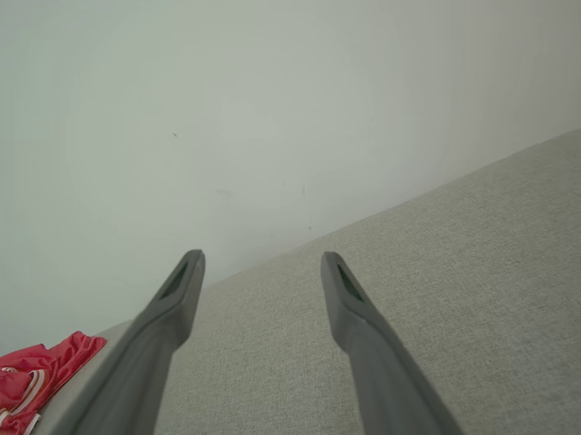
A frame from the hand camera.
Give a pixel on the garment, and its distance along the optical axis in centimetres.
(19,380), 38cm
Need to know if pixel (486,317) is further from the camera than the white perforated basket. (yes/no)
I don't see the white perforated basket anywhere in the frame.
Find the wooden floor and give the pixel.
This image doesn't seem to have a wooden floor in it.
